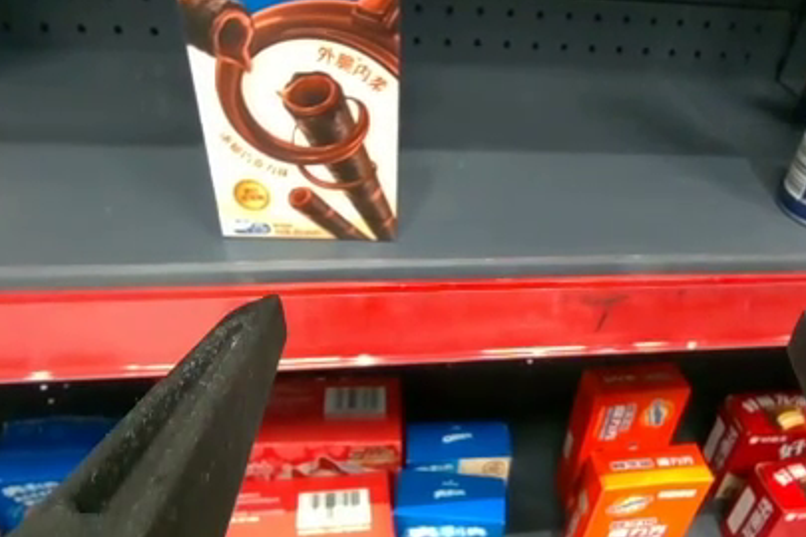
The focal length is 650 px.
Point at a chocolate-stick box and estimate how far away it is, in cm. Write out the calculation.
Position in the image: (291, 118)
Endpoints: (200, 118), (397, 118)
Size in pixels = 397 - 200 = 197 px
Real size ≈ 8.5 cm
Depth = focal length * real size / size in pixels = 650 * 8.5 / 197 = 28.0 cm
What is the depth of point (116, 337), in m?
0.274
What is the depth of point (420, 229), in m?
0.337
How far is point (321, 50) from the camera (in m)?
0.263
